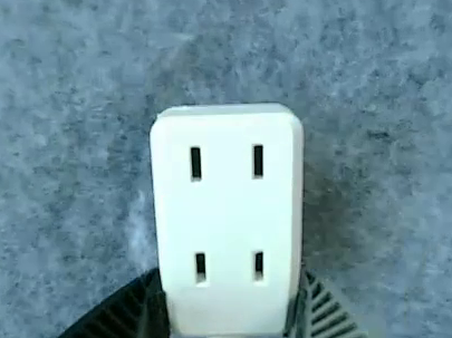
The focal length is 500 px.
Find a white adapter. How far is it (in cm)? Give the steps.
Location: (228, 164)
Endpoints: (156, 228), (300, 228)
Size in the image = 300 - 156 = 144 px
True size: about 3.2 cm
Depth = focal length * true size / size in the image = 500 * 3.2 / 144 = 11.1 cm
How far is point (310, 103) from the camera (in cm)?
12.7
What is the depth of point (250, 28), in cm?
12.1
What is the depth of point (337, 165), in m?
0.133
